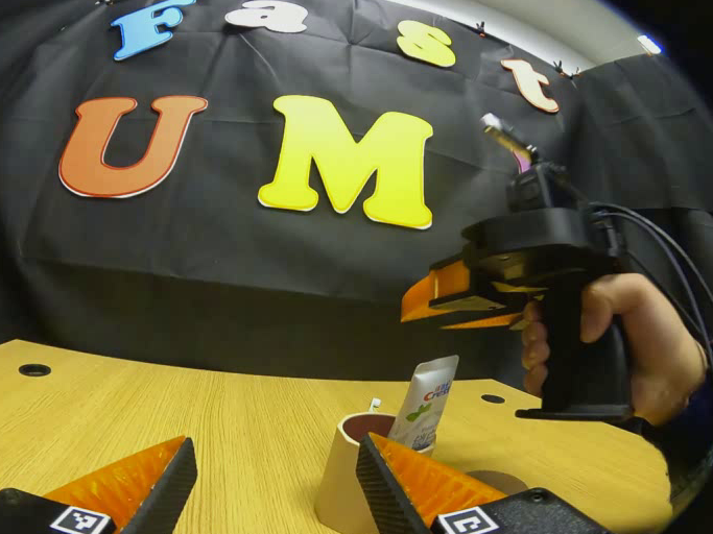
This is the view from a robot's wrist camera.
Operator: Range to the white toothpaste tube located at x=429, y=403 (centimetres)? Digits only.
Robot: 18.7
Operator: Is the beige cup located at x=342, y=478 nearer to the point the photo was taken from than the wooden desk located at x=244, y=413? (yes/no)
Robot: Yes.
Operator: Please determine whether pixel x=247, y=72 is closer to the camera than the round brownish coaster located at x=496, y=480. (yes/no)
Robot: No.
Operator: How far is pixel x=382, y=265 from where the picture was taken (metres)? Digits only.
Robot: 0.621
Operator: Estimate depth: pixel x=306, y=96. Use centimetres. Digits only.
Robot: 60.5
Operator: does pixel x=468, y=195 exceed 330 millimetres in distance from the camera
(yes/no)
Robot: Yes.
